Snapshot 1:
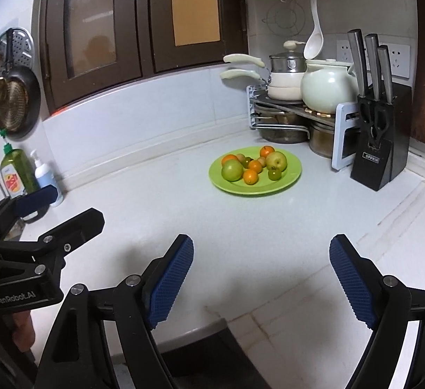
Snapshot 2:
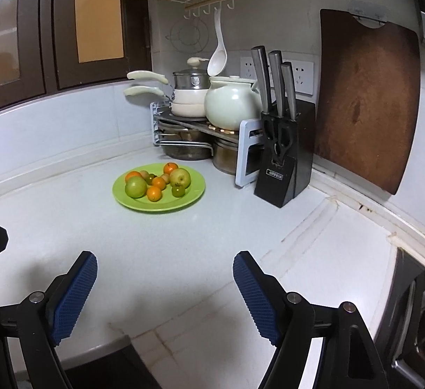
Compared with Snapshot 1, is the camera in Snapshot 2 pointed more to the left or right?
right
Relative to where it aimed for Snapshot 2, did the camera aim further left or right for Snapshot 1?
left
